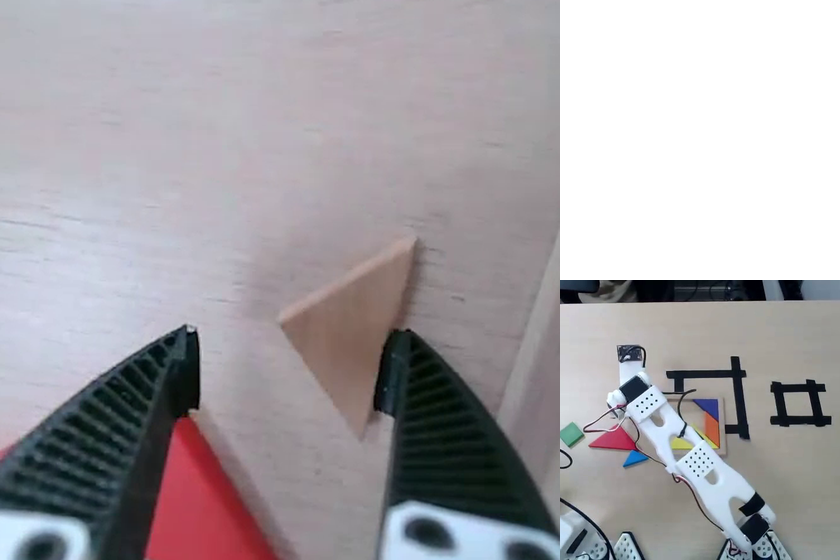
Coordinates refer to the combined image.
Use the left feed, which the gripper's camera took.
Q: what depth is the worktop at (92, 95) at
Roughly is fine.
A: 13 cm.
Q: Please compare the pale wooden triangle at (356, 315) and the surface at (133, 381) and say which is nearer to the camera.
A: The surface at (133, 381).
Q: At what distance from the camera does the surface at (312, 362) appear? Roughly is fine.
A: 14 cm.
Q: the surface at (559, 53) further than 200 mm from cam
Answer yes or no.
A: No.
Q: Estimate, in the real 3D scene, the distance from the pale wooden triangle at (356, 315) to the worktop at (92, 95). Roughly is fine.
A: 8 cm.
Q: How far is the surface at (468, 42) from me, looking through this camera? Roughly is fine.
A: 12 cm.
